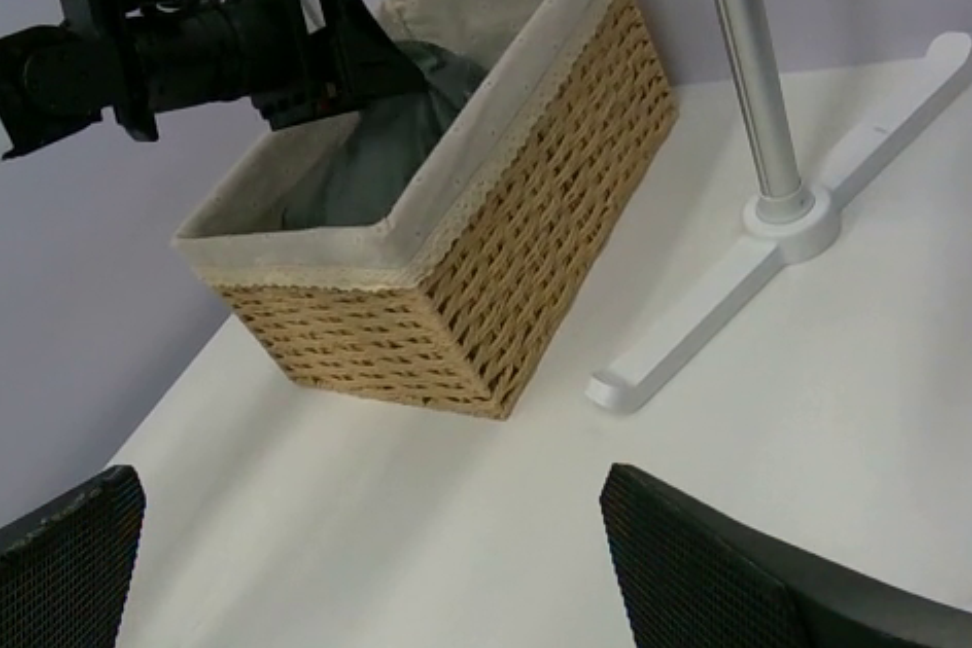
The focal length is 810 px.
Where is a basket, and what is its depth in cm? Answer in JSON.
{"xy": [433, 305], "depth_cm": 51.7}
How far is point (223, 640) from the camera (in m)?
0.588
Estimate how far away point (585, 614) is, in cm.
45.2
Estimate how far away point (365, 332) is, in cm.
59.1
